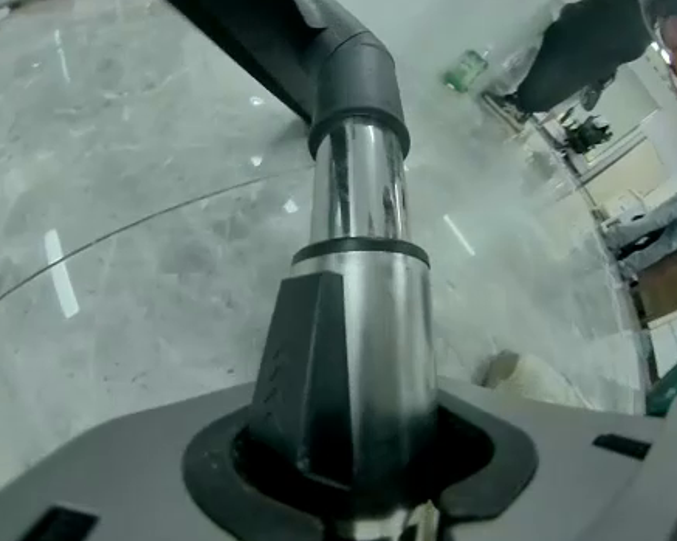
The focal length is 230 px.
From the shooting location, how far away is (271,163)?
187 millimetres

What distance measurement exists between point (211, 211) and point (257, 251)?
1.73 inches

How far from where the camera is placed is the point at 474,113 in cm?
60.1

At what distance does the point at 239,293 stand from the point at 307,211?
0.270ft

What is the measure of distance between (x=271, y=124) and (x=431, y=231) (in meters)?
0.196

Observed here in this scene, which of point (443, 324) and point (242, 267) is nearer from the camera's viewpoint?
point (242, 267)

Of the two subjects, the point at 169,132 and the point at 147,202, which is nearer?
the point at 147,202

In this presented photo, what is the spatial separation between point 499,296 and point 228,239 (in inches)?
11.25

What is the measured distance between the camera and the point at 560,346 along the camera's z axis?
271 millimetres

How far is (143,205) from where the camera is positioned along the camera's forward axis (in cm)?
13.2

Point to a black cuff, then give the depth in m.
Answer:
(361,99), 0.084 m

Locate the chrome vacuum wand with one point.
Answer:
(364, 216)

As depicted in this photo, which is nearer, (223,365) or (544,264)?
(223,365)

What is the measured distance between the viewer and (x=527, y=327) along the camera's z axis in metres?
0.246

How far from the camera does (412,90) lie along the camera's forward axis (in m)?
0.424

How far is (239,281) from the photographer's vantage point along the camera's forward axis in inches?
5.57

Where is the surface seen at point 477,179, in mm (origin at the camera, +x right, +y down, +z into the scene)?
(244, -162, 356)

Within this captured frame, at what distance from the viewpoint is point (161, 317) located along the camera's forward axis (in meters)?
0.116

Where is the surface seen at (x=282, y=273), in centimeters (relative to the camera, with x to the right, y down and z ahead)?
(-3.7, 0.2, 15.5)
